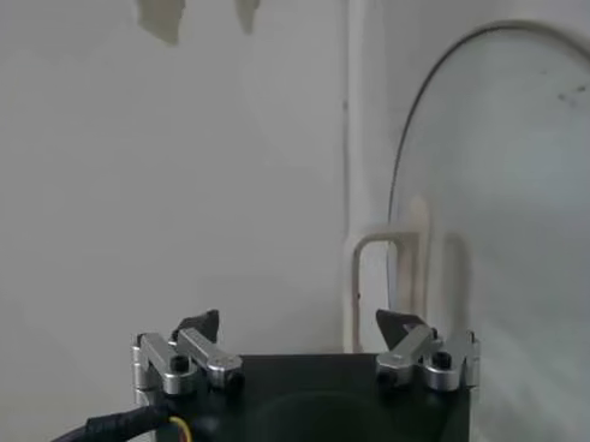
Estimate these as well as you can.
- does the spot at pixel column 502, row 358 exceed 40 cm in distance from the camera
Reply YES or NO.
- NO
- Give me the range from the camera to the spot at pixel column 358, row 141. Roughly is fine.
- 55 cm
- What's the camera depth reading for the spot at pixel column 523, row 234? Roughly is fine.
- 20 cm
- the depth at the spot at pixel column 364, row 387? Roughly is fine.
- 15 cm
- what is distance of the spot at pixel column 291, row 263 to the camera
Roughly is fine.
- 67 cm
- need distance the spot at pixel column 291, row 263 to the spot at pixel column 523, row 234
Roughly is fine.
- 49 cm
